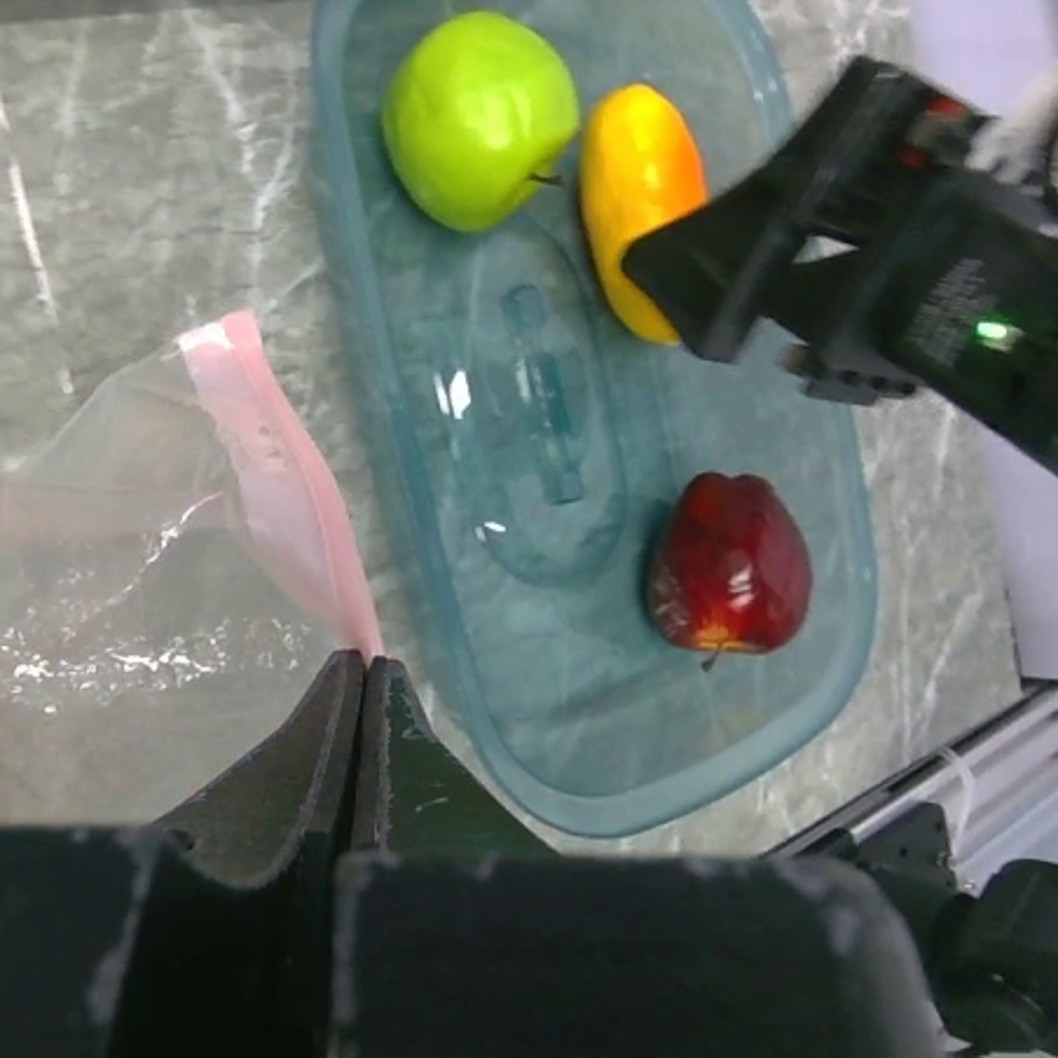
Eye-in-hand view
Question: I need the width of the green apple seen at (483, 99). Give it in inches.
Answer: 3.1

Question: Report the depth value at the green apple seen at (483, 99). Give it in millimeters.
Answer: 348

